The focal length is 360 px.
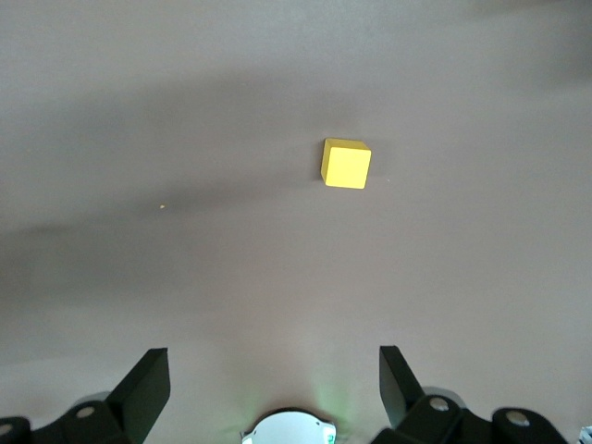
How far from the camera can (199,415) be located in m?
0.690

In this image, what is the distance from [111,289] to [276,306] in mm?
257

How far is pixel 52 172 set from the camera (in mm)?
464

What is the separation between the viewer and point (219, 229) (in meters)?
0.516

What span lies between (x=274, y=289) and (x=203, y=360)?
196 mm

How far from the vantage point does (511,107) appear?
1.527 ft

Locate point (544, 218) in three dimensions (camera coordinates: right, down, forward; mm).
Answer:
(377, -7, 543)

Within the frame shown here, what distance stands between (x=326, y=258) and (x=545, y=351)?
48.3 cm

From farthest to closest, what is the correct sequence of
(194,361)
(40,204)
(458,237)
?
1. (194,361)
2. (458,237)
3. (40,204)

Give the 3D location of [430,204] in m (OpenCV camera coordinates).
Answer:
(0.193, -0.027, 0.521)

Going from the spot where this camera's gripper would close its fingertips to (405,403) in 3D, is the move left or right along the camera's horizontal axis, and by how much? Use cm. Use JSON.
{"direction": "right", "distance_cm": 4.5}

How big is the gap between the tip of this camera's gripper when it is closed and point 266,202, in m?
0.352

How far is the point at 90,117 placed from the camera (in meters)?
0.437

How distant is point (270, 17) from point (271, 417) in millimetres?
669

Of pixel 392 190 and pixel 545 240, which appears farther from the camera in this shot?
pixel 545 240

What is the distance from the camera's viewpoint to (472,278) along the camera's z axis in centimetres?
58.4

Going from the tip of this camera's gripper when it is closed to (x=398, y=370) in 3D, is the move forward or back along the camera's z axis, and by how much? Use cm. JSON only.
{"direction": "back", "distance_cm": 3.7}

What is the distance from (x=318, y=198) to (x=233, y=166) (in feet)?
0.409

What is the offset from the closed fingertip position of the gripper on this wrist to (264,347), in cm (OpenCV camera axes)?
(-4.9, 15.6, 45.8)

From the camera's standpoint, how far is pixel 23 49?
40.1 centimetres

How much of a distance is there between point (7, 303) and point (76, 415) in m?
0.595

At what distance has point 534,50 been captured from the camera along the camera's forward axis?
436 millimetres

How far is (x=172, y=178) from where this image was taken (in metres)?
0.478

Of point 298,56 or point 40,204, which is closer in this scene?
point 298,56

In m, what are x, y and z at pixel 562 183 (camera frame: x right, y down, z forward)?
(0.387, -0.058, 0.518)

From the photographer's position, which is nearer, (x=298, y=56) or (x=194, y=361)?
(x=298, y=56)

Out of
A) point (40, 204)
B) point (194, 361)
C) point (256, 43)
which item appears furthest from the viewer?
point (194, 361)
